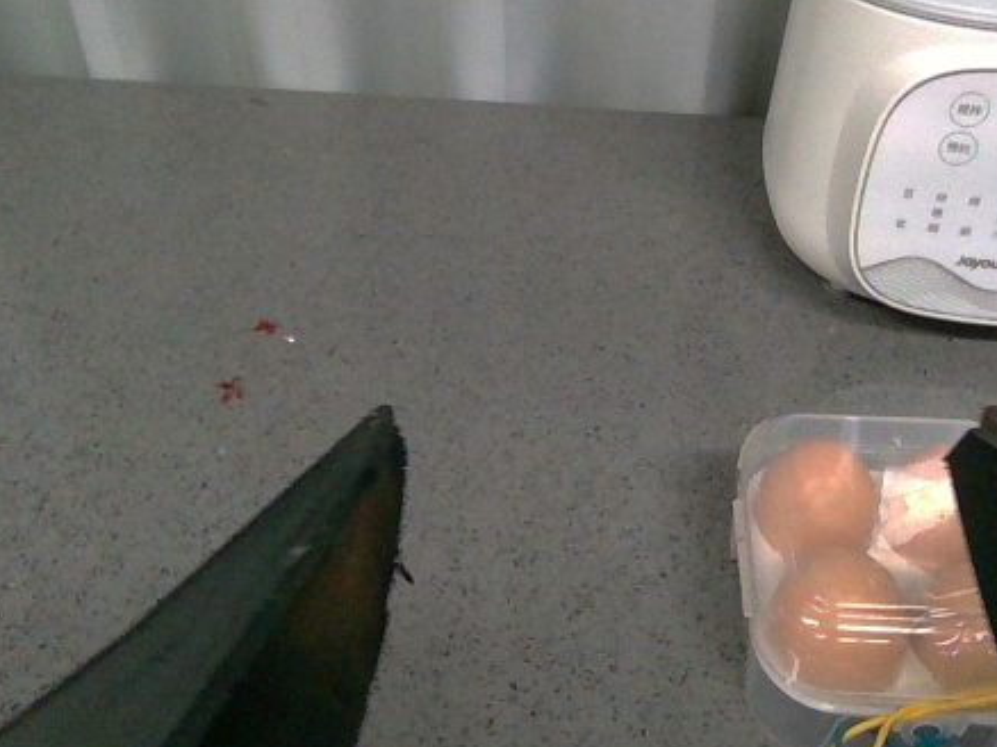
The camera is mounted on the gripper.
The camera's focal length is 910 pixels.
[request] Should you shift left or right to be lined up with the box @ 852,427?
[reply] The box @ 852,427? right.
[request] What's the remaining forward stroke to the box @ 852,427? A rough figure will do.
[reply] Approximately 17 cm.
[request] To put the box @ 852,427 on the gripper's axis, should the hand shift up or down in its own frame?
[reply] It's down.
